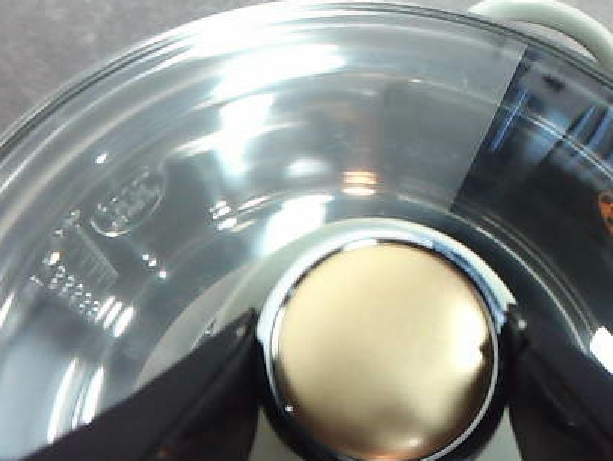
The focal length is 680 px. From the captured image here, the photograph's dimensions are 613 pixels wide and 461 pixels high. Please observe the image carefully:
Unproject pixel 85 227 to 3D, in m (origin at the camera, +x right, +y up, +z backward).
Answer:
(-0.066, 0.001, -0.216)

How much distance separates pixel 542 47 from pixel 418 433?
0.496 feet

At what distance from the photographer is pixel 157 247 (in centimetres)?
23.4

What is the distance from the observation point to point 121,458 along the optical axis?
0.083m

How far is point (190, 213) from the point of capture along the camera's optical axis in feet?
0.771

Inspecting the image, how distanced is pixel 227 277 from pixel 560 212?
116mm

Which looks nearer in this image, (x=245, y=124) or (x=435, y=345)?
(x=435, y=345)

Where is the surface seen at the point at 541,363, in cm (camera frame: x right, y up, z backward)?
(3.5, -2.0, -10.2)

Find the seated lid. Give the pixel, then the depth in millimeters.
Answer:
(192,204), 233 millimeters

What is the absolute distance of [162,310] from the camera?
0.243 m

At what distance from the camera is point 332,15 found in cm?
22.2

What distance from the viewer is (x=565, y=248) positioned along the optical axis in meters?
0.226

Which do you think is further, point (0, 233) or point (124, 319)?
point (124, 319)

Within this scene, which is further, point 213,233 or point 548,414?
point 213,233

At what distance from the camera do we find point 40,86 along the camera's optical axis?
14.35 inches

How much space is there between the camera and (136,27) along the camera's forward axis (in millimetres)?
377

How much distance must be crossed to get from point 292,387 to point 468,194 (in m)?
0.148

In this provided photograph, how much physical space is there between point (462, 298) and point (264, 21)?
138mm
